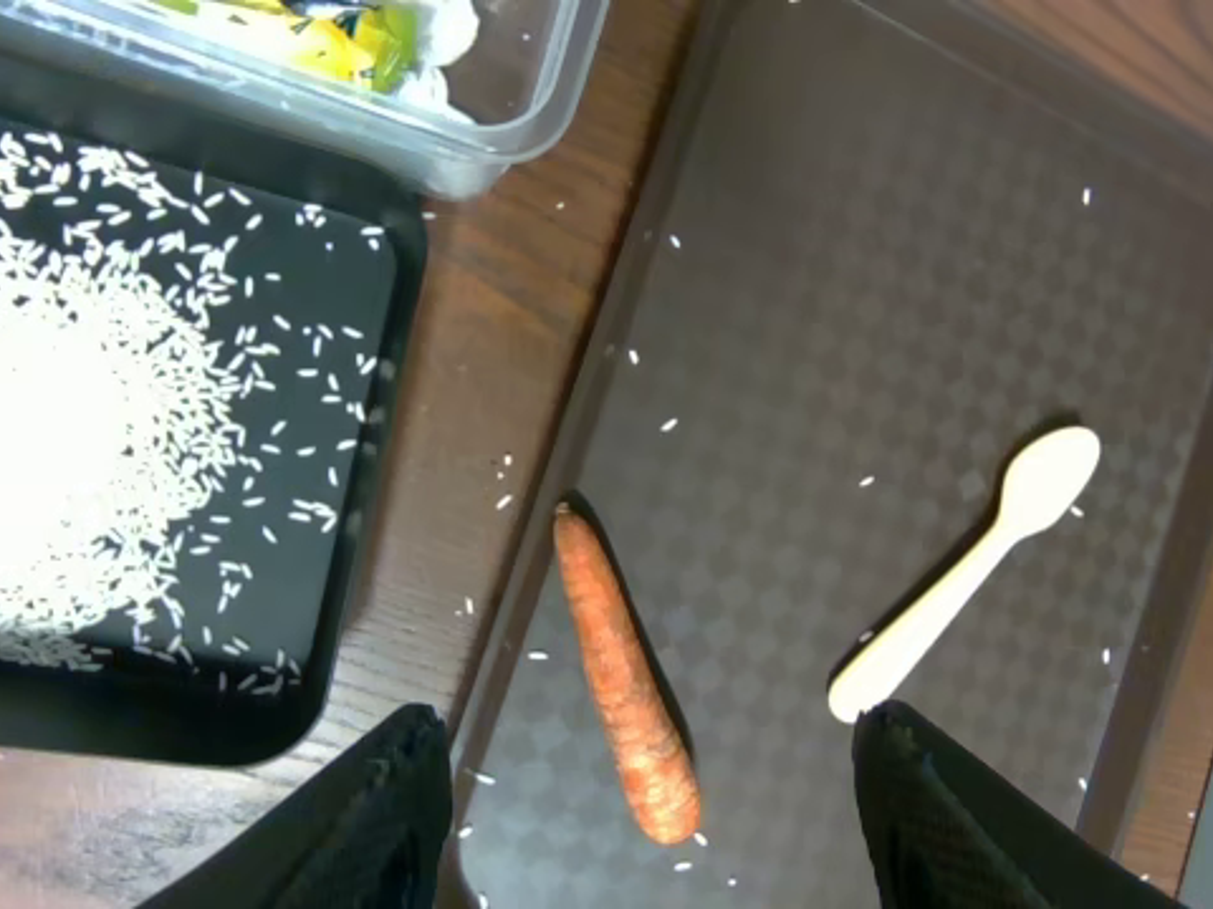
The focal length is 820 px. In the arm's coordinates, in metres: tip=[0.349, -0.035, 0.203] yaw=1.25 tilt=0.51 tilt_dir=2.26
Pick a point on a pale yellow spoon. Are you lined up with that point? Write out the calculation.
Pale yellow spoon: at (1052, 468)
Where the gripper would land: (475, 527)
Error right in the picture ≈ 0.244 m
Error up in the picture ≈ 0.022 m
Picture right, in the arm's axes = (cos(yaw), sin(yaw)) = (cos(1.25), sin(1.25)) = (0.315, 0.949)
Picture up, in the arm's axes = (-sin(yaw), cos(yaw)) = (-0.949, 0.315)
Move = error right × picture right + error up × picture up = 0.244 × (0.315, 0.949) + 0.022 × (-0.949, 0.315) = (0.056, 0.238) m
Goal = tip + move = (0.349, -0.035) + (0.056, 0.238) = (0.405, 0.203) m
Length of the move = √(0.056² + 0.238²) = 0.244 m
Lined up (within 0.02 m)? 0.244 ≥ 0.02, so no
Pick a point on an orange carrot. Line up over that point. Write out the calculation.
Orange carrot: at (648, 746)
Where the gripper would land: (475, 527)
Error right in the picture ≈ 0.058 m
Error up in the picture ≈ -0.076 m
Picture right, in the arm's axes = (cos(yaw), sin(yaw)) = (cos(1.25), sin(1.25)) = (0.315, 0.949)
Picture up, in the arm's axes = (-sin(yaw), cos(yaw)) = (-0.949, 0.315)
Move = error right × picture right + error up × picture up = 0.058 × (0.315, 0.949) + (-0.076) × (-0.949, 0.315) = (0.090, 0.031) m
Goal = tip + move = (0.349, -0.035) + (0.090, 0.031) = (0.439, -0.004) m
Length of the move = √(0.090² + 0.031²) = 0.095 m
Already lined up (within 0.02 m)? 0.095 ≥ 0.02, so no
